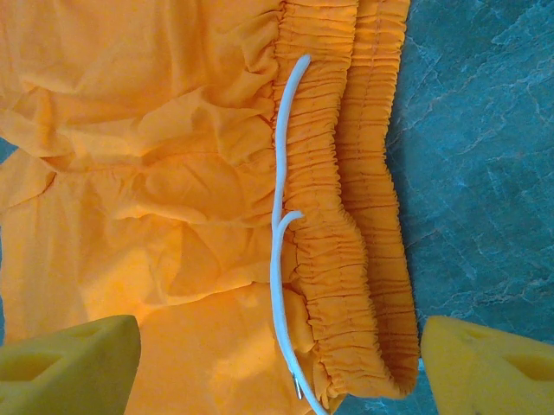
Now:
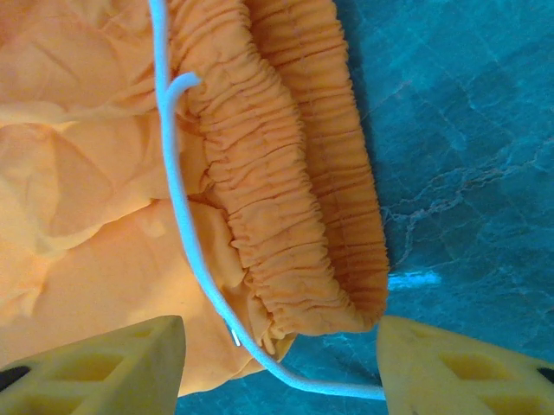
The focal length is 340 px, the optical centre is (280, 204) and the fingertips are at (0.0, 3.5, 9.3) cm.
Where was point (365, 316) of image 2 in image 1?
[401, 387]
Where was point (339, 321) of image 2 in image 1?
[382, 388]
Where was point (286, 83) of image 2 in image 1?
[358, 224]
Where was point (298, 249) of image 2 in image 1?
[357, 333]
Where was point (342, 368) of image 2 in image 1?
out of view
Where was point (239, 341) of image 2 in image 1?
[301, 395]
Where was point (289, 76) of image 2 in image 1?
[359, 217]
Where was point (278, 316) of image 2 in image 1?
[336, 379]
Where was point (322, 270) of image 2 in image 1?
[373, 350]
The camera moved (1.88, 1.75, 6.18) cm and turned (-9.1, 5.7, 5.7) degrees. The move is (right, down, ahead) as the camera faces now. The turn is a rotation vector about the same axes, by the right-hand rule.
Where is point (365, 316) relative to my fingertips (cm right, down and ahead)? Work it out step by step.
Same point in image 1: (401, 387)
Lens distortion: small
Without the rotation = (401, 387) rotated by (9.1, -5.7, -5.7) degrees = (371, 308)
Disparity in y = 308 - 316 = -8 px, too small to triangulate
Estimated depth ≈ 11.1 cm
Right of the camera = (x - centre x) · depth / focal length = (365 - 280) · 11.1 / 340 = 2.8 cm
Down from the camera = (y - centre y) · depth / focal length = (316 - 204) · 11.1 / 340 = 3.7 cm
Offset = (right, down, depth) - fingertips = (2.8, 3.7, 11.1) - (0.0, 3.5, 9.3) = (2.8, 0.2, 1.8) cm
Between the fingers? no
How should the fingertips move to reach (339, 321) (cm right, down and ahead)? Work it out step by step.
Same point in image 1: (382, 388)
Lens distortion: small, but the point shifts too little to triangulate reliably
Estimated depth ≈ 11.0 cm
Right of the camera = (x - centre x) · depth / focal length = (339 - 280) · 11.0 / 340 = 1.9 cm
Down from the camera = (y - centre y) · depth / focal length = (321 - 204) · 11.0 / 340 = 3.8 cm
Offset = (right, down, depth) - fingertips = (1.9, 3.8, 11.0) - (0.0, 3.5, 9.3) = (1.9, 0.3, 1.7) cm
Between the fingers? maybe
